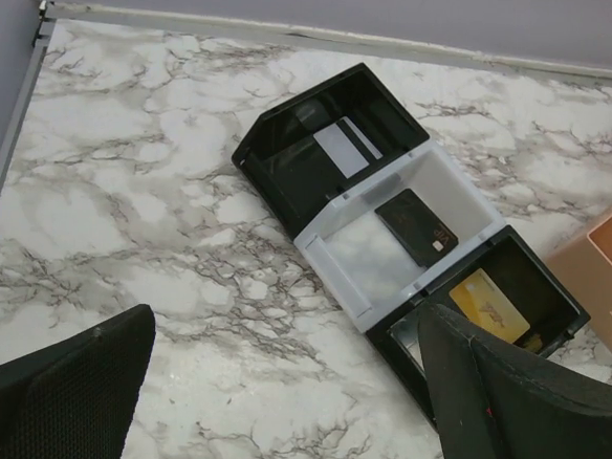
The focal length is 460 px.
Say someone nudges the black VIP card at (416, 225) straight away from the middle of the picture. Would it slide right or left?
Options: right | left
=> right
Which side of the black VIP card at (416, 225) do I nudge, right or left, so it ends up farther from the middle of the image?
Options: left | right
=> left
Were the photo reflected across its horizontal midline, where would the gold-yellow card at (487, 308) end up, right or left?
Options: right | left
=> right
Ranked by vertical place in the image, with rank 1 nearest the top edge, which of the gold-yellow card at (487, 308) or the black VIP card at (416, 225) has the higher-numbered rank?
Options: the black VIP card | the gold-yellow card
=> the gold-yellow card
